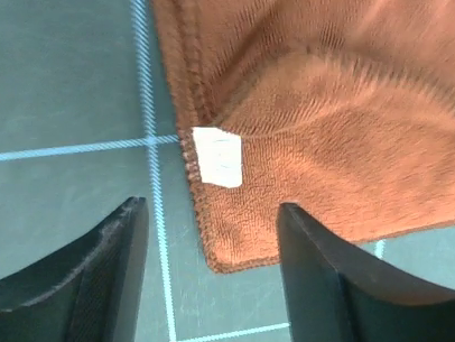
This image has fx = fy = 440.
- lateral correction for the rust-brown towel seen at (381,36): right
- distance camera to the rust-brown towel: 16 cm
